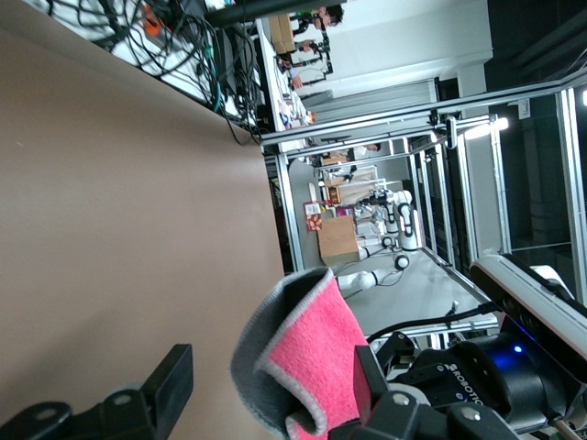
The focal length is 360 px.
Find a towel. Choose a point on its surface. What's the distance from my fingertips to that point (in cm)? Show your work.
Where the fingertips would meet: at (274, 358), depth ≈ 16.4 cm
Towel: at (311, 356), depth ≈ 17.8 cm
Forward = object depth − fingertip depth = 17.8 − 16.4 = 1.4 cm
Right of the fingertips ≈ 1.8 cm
Down from the fingertips ≈ 0.4 cm
Total distance = √(forward² + right² + down²) = √(1.4² + 1.8² + 0.4²) = 2.3 cm
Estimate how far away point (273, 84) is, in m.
2.132
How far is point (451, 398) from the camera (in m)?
0.209
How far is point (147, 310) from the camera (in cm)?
52.1
